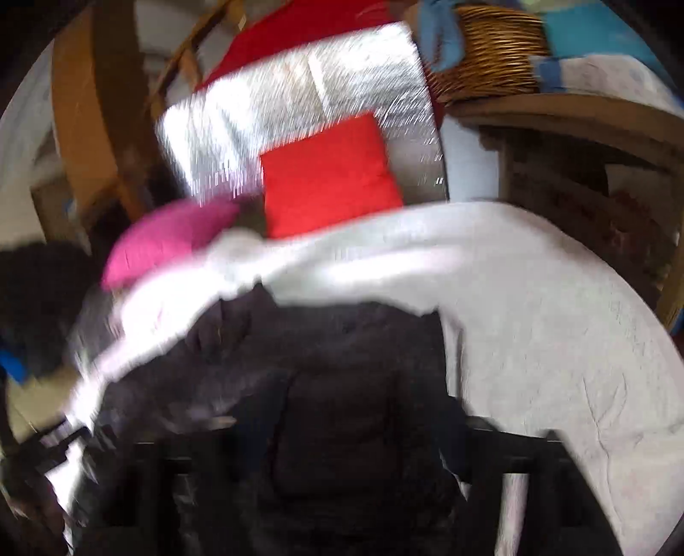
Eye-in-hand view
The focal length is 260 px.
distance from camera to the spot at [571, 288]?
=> Around 24.9 centimeters.
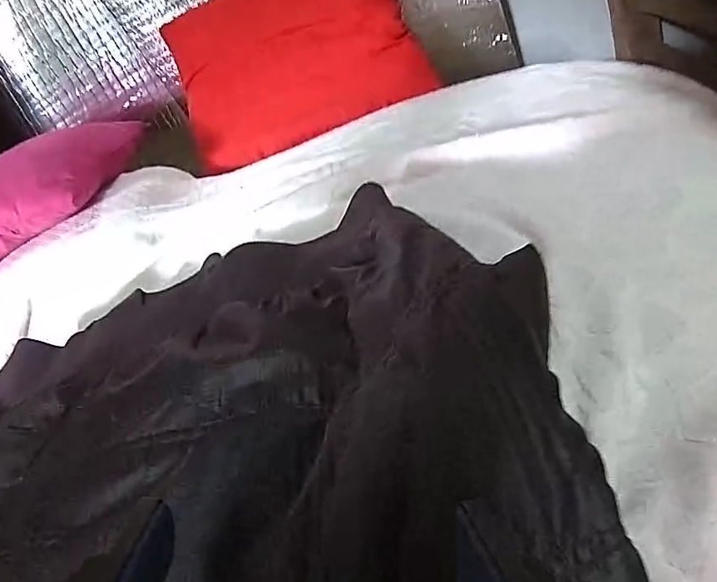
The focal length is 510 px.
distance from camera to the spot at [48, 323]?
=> Around 59.0 centimeters.
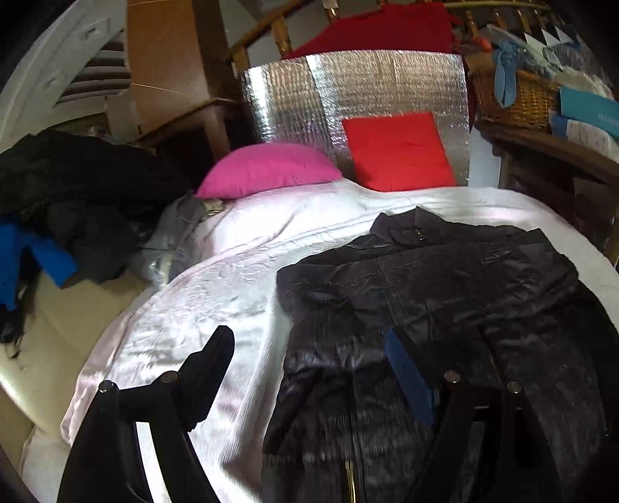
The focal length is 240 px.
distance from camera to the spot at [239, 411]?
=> Around 23.2 centimeters.
